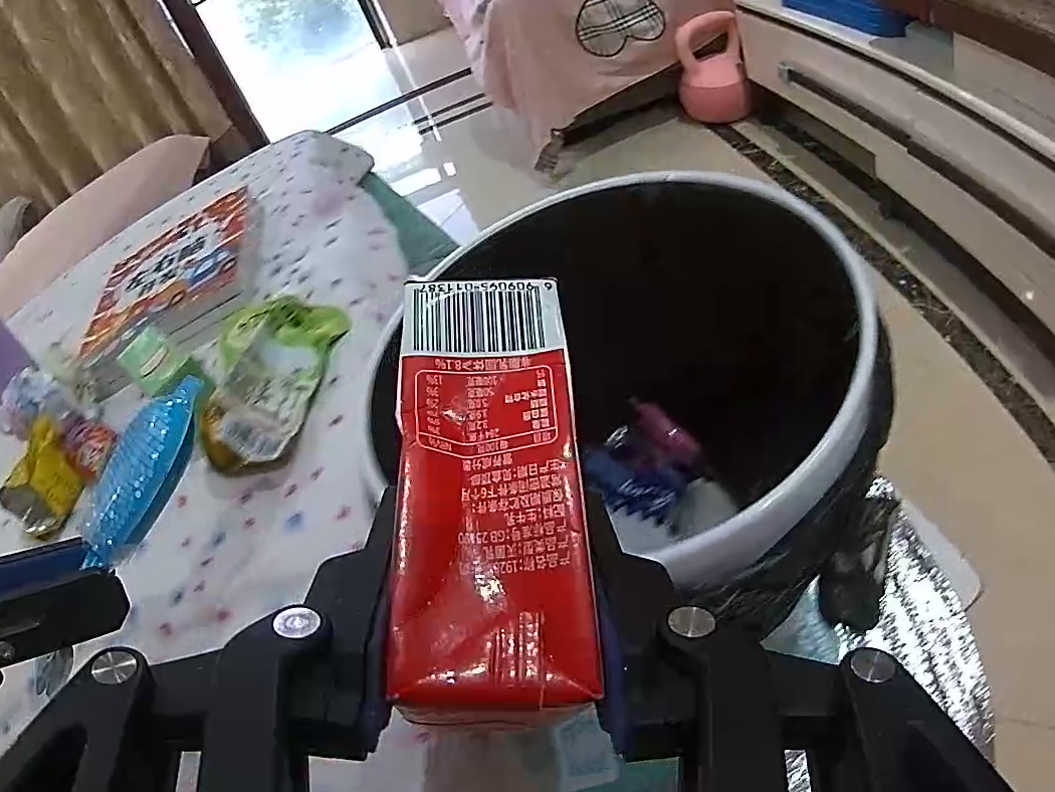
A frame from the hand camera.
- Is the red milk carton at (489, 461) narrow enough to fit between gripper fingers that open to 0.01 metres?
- no
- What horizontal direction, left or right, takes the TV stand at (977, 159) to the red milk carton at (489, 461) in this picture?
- left
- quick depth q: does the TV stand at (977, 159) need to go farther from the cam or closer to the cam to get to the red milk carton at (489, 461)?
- closer
